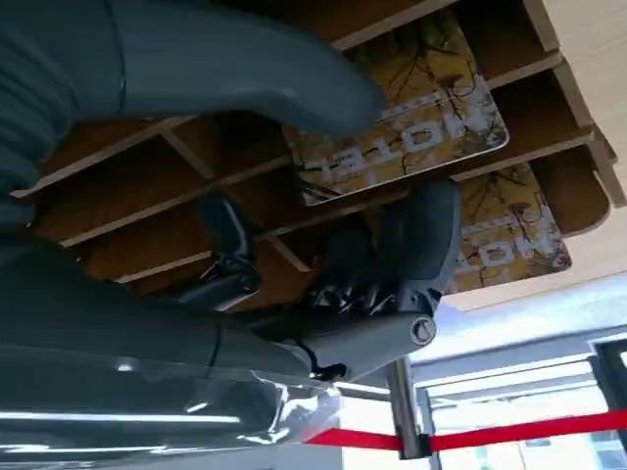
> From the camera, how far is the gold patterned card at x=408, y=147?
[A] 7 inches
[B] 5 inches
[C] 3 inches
B
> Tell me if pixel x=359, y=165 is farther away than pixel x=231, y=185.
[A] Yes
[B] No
B
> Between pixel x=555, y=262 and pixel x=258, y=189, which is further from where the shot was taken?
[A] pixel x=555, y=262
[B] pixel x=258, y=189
B
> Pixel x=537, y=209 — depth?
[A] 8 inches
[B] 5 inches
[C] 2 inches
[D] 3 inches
B
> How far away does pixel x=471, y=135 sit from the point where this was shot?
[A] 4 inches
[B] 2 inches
A
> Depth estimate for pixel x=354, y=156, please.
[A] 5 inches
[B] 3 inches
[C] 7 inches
A
